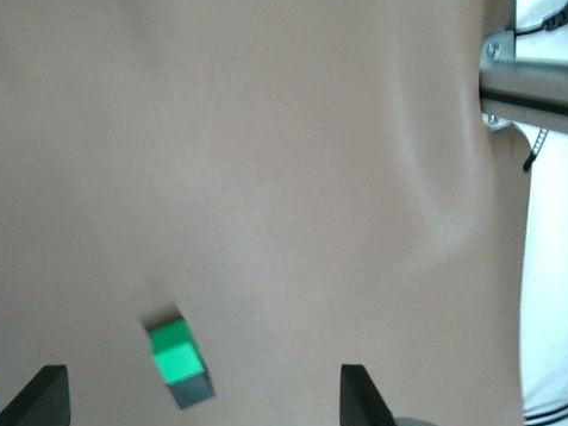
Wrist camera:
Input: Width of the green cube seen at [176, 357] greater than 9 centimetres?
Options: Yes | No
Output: No
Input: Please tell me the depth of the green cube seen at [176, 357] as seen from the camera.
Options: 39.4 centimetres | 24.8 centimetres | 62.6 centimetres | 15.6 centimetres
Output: 39.4 centimetres
